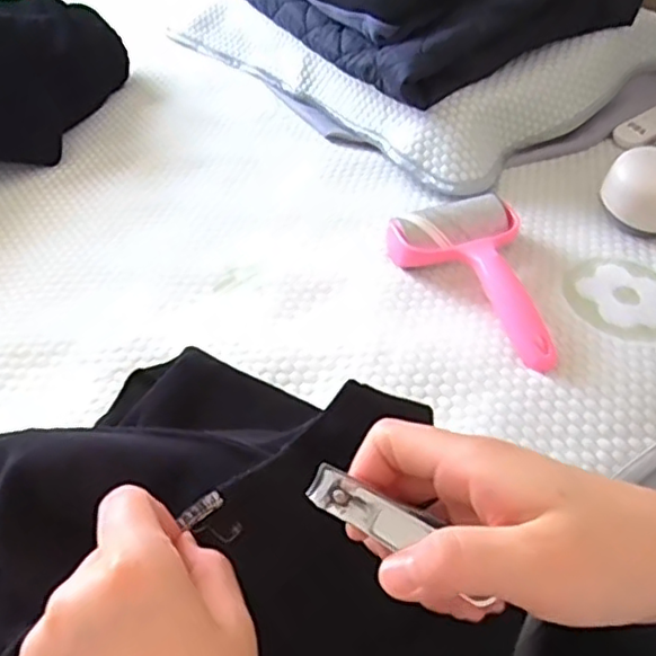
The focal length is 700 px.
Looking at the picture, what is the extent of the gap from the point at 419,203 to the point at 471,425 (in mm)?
294

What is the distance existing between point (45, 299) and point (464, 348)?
0.375m

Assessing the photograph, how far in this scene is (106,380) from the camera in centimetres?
55.8

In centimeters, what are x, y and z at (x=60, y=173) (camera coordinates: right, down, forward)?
(-31.0, -18.0, 80.3)

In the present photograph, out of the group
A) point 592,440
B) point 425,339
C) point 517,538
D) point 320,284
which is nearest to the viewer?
point 517,538

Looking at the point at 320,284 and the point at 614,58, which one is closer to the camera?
the point at 320,284

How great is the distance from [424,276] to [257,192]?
0.237 metres

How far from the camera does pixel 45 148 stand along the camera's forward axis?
0.821m

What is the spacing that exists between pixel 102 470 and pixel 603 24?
0.714m

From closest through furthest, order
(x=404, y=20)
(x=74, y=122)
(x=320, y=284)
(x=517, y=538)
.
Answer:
(x=517, y=538), (x=320, y=284), (x=404, y=20), (x=74, y=122)

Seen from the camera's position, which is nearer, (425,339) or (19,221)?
(425,339)

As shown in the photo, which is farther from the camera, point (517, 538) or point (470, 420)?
point (470, 420)

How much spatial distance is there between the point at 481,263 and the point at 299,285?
0.164 metres

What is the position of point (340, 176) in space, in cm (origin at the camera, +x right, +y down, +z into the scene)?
(1.5, -17.2, 78.5)

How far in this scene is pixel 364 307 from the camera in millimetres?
606

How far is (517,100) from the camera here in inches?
28.87

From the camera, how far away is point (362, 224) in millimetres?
712

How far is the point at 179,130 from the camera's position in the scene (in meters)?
0.876

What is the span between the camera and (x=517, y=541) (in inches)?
9.29

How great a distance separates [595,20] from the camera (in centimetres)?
76.1

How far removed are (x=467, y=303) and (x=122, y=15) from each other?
0.902 metres

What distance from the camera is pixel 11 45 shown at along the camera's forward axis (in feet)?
2.644

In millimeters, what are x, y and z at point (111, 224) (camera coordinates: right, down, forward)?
(-224, -107, 720)
